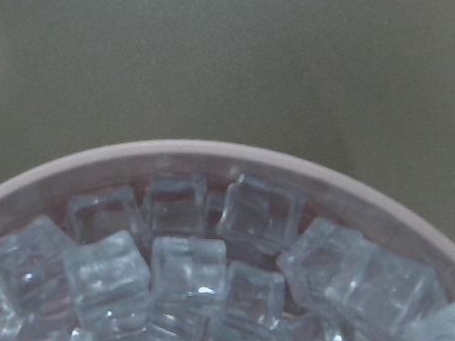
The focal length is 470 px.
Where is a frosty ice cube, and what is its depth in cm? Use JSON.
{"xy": [261, 216], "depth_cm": 16.0}
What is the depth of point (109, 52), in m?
0.224
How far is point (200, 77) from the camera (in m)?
0.219
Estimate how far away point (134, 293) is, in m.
0.159
